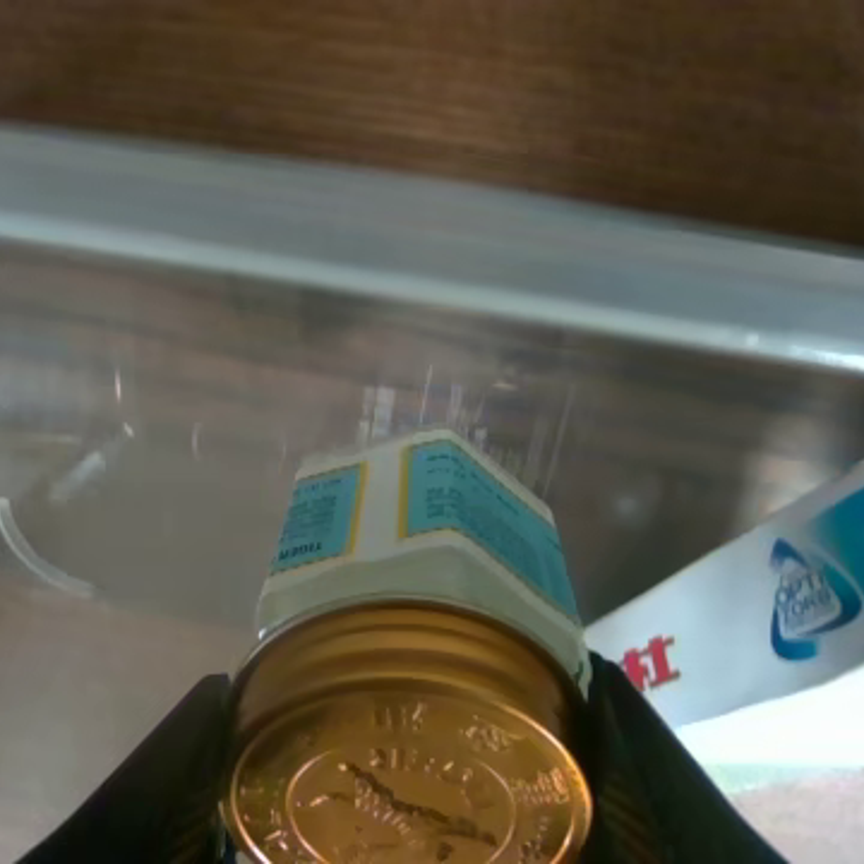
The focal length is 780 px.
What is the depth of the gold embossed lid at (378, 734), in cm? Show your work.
Real size ≈ 3.2 cm
Opposite edges: (236, 734), (562, 734)
Size in the image = 562 - 236 = 326 px
Depth = focal length * real size / size in the image = 780 * 3.2 / 326 = 7.7 cm
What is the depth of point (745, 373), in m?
0.157
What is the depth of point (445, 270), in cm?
15.4
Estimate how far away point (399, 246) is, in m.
0.153
